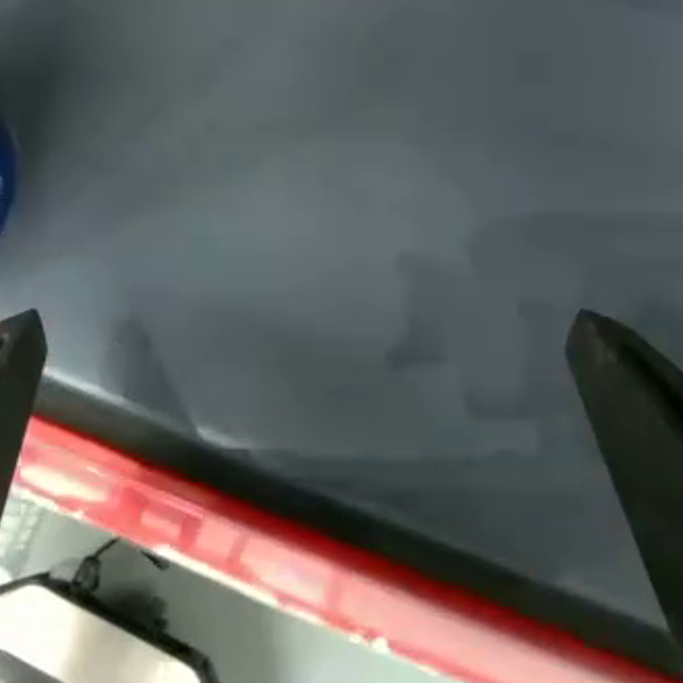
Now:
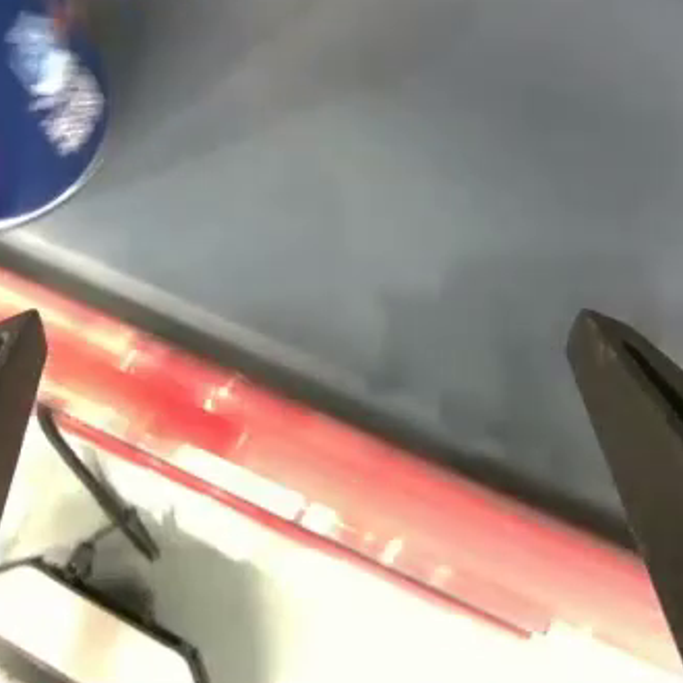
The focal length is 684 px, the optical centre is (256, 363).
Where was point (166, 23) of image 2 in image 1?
[86, 73]
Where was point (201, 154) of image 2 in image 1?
[123, 218]
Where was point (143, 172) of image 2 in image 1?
[62, 241]
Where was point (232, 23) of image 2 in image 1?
[157, 70]
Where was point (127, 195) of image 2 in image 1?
[44, 268]
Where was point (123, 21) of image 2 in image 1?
[40, 72]
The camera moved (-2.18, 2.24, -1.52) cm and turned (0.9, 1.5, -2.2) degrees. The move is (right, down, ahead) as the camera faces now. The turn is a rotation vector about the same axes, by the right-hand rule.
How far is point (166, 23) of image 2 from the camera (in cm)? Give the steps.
Same point in image 1: (86, 73)
Lens distortion: small
Corrected for the turn = (86, 73) rotated by (-0.9, -1.5, 2.2) degrees = (79, 77)
Shift in x = 79 − 166 = -87 px
Pixels from centre = 79 − 256 = -177 px
Depth = (focal length × move right − pixels from centre × move ahead) ÷ shift = (684 × (-2.18) − (-177) × (-1.52)) ÷ (-87) = (-1491.12 − 269.04) ÷ (-87) = -1760.16 ÷ (-87) = 20.2 cm
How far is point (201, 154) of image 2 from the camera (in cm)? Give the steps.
Same point in image 1: (123, 218)
Lens distortion: small
Corrected for the turn = (123, 218) rotated by (-0.9, -1.5, 2.2) degrees = (110, 223)
Shift in x = 110 − 201 = -91 px
Pixels from centre = 110 − 256 = -146 px
Depth = (focal length × move right − pixels from centre × move ahead) ÷ shift = (684 × (-2.18) − (-146) × (-1.52)) ÷ (-91) = (-1491.12 − 221.92) ÷ (-91) = -1713.04 ÷ (-91) = 18.8 cm
